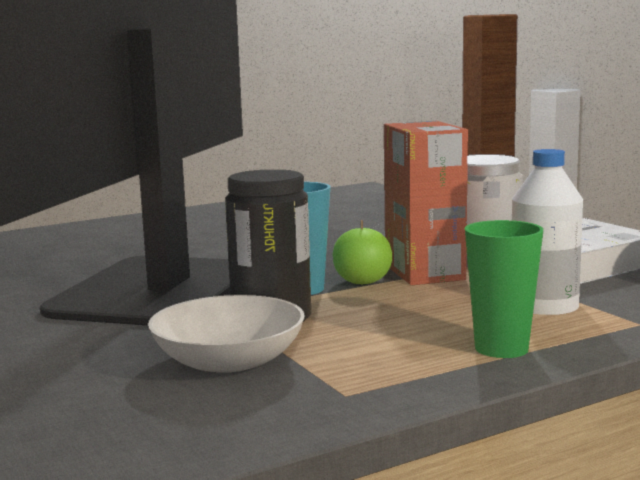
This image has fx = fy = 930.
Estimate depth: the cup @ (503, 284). Around 0.768 meters
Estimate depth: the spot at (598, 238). Around 1.045 meters
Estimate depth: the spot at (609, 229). Around 1.086 meters
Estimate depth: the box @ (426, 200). Around 0.988 meters
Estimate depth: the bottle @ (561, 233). Around 0.879 meters
